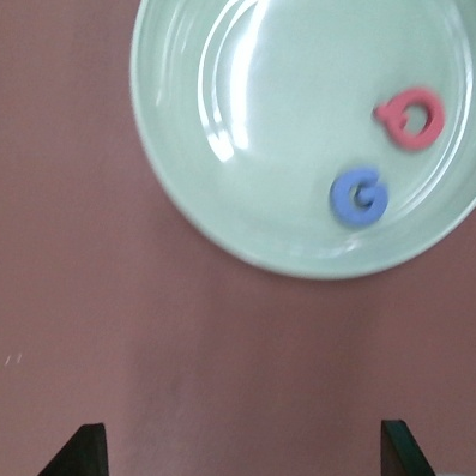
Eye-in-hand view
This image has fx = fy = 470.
If you cut the photo in half but wanted to keep the pink-red letter, which half would you throw away, left or right? left
Does dragging the pink-red letter leftward take it away from the middle of the image? no
